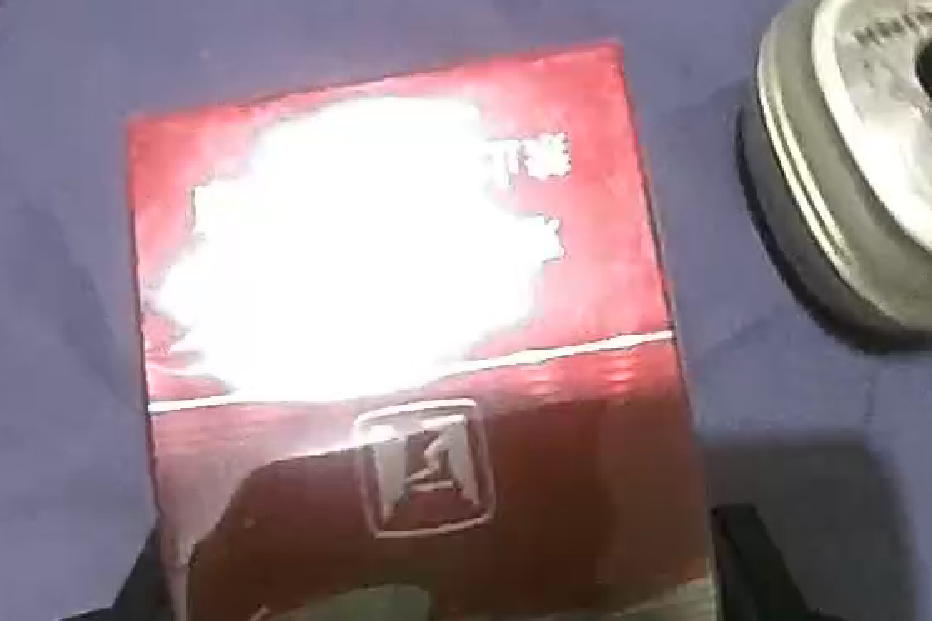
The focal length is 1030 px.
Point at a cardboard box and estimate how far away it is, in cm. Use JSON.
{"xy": [423, 438], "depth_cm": 9.7}
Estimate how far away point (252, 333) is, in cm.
9.8
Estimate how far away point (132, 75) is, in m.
0.14
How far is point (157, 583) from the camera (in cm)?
9.8
